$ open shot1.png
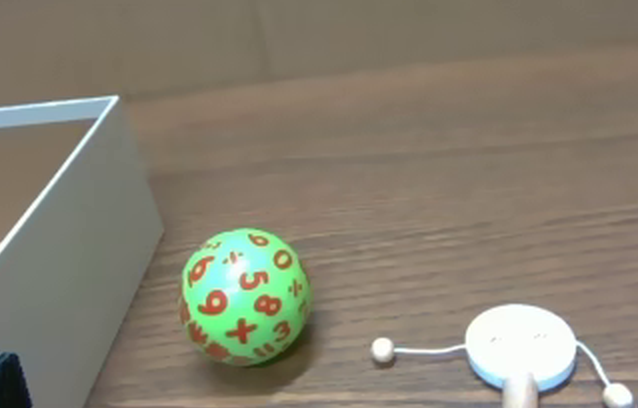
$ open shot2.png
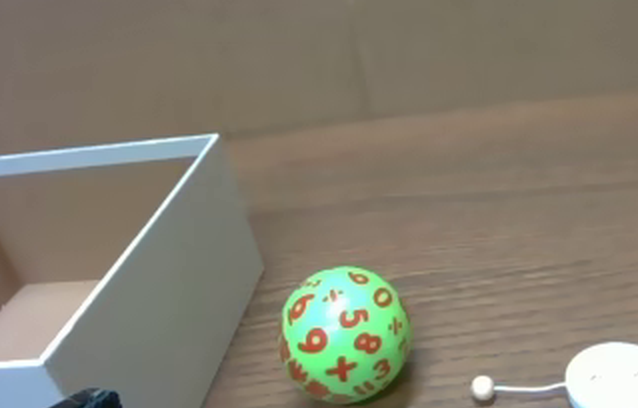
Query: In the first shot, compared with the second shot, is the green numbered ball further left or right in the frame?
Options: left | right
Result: left
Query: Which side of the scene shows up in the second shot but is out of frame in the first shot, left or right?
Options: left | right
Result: left
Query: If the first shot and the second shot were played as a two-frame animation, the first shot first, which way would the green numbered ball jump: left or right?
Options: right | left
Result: right
